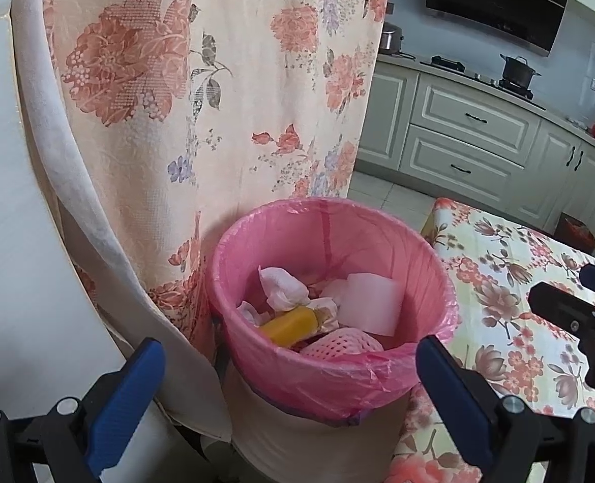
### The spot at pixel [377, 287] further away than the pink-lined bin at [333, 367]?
yes

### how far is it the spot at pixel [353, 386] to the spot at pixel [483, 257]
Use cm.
36.3 centimeters

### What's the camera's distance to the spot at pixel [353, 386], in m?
0.210 meters

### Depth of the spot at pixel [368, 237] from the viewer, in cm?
39.8 centimeters

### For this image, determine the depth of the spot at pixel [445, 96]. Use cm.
146.7 centimeters

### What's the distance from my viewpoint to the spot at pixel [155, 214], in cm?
21.1 centimeters

